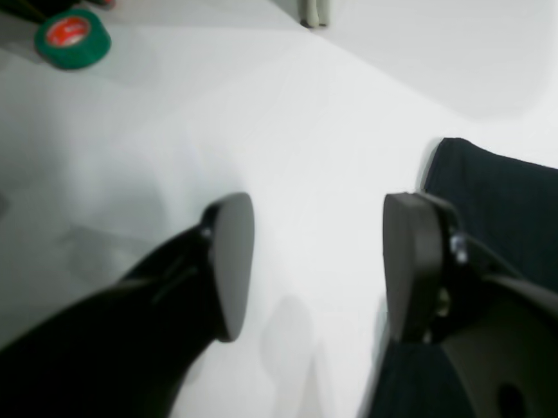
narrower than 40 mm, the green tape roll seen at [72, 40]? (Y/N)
N
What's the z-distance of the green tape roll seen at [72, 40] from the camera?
11.7 in
